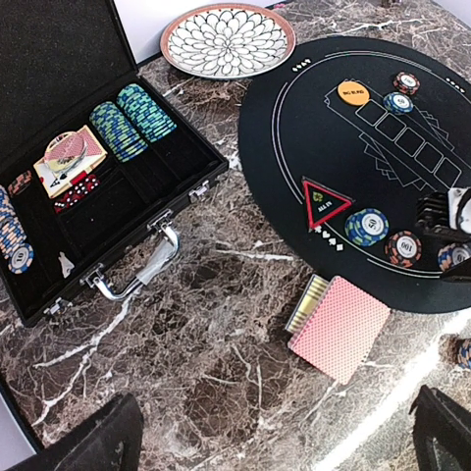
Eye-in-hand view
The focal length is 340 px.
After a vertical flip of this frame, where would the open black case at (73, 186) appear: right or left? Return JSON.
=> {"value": "left"}
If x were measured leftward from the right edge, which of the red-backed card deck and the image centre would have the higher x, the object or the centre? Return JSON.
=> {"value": "the centre"}
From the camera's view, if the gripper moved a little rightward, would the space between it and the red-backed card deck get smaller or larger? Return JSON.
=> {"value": "smaller"}
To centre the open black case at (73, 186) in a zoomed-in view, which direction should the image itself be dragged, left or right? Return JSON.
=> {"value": "right"}
